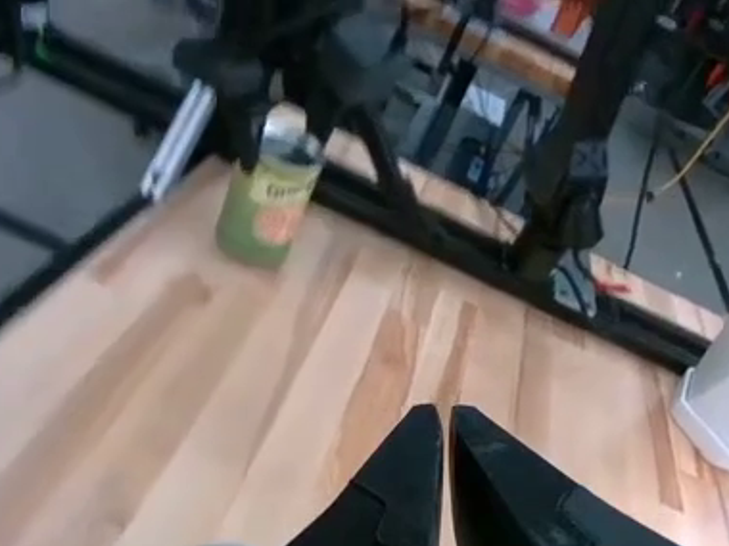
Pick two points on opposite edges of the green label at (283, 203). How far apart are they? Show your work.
Real size ≈ 4.4 cm
Edges: (251, 200), (304, 206)
Apparent size = √((304 − 251)² + (206 − 200)²) = 53 px
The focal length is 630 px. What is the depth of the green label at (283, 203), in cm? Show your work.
Distance = focal length × real size ÷ apparent size = 630 × 4.4 ÷ 53 = 52.3 cm
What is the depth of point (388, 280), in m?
0.619
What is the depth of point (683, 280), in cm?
299.5
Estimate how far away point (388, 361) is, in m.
0.534
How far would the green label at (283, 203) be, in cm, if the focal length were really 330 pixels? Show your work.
Distance = focal length × real size ÷ apparent size = 330 × 4.4 ÷ 53 = 27.4 cm
